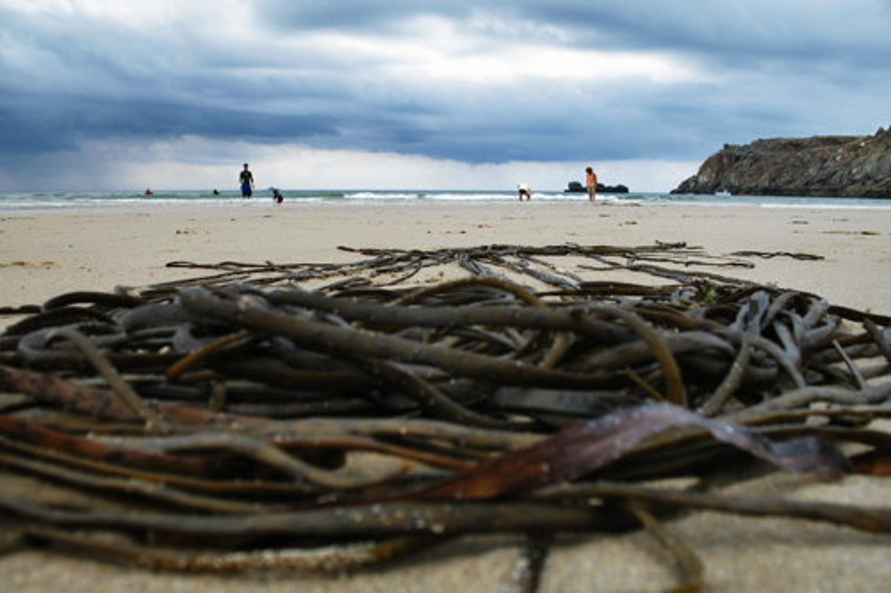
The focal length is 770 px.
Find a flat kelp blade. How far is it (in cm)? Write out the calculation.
Location: (612, 447)
Opposite edges: (405, 497), (833, 447)
Apparent size = √((833 − 405)² + (497 − 447)²) = 431 px
Real size ≈ 38.0 cm
Depth = focal length × real size ÷ apparent size = 770 × 38.0 ÷ 431 = 67.9 cm
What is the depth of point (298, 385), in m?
0.702
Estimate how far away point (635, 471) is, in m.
0.689
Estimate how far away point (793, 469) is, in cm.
69.1
